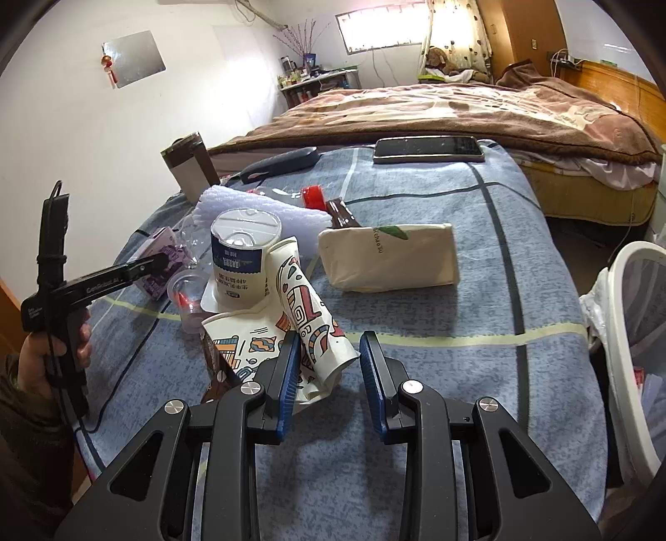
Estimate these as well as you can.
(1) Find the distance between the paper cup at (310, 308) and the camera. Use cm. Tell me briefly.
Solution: Depth: 11.5 cm.
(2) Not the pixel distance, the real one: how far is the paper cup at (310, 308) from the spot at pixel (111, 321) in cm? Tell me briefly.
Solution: 31.7 cm
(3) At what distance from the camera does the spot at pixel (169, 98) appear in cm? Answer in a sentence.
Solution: I'd estimate 108.9 cm.
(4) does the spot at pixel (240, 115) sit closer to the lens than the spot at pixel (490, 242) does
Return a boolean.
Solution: False
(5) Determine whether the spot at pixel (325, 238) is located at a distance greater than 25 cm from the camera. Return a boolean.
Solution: False
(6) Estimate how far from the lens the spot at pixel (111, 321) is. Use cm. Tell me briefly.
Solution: 25.2 cm from the camera.
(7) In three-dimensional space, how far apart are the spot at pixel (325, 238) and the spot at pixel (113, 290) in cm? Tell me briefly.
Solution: approx 18.1 cm
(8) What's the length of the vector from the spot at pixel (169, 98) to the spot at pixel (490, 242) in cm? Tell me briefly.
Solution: Looks like 180.7 cm.
